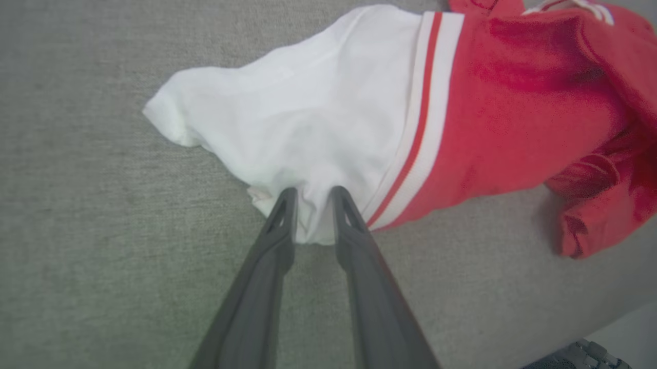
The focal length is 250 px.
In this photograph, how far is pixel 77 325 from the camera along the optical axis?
9.3cm

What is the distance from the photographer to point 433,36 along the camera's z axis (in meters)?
0.120

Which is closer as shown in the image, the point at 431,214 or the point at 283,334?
the point at 283,334

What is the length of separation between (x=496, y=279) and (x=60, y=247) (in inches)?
8.07

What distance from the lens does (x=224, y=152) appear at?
112 millimetres

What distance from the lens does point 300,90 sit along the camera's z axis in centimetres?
12.5

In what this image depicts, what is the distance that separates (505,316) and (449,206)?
0.068 m

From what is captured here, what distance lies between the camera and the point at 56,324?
9.2cm

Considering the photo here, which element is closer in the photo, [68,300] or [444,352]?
[68,300]

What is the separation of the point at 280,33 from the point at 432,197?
121mm

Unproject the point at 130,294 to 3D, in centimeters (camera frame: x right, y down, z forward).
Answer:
(-7.9, 4.8, 9.9)

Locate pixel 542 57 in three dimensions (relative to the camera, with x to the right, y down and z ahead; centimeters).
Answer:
(10.7, -6.0, 11.9)

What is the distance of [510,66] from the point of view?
4.84 inches

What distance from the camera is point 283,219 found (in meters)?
0.086

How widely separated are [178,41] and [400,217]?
0.143 m

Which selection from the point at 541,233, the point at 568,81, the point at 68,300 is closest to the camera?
the point at 68,300

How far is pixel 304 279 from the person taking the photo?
4.54 inches

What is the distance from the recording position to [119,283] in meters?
0.099

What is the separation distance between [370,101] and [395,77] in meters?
0.018

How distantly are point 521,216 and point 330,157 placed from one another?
0.124 metres

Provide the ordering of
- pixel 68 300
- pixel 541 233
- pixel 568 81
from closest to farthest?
pixel 68 300 → pixel 568 81 → pixel 541 233

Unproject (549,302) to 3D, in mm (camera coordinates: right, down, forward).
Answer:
(129, 72, 139)

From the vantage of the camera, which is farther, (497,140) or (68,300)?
(497,140)
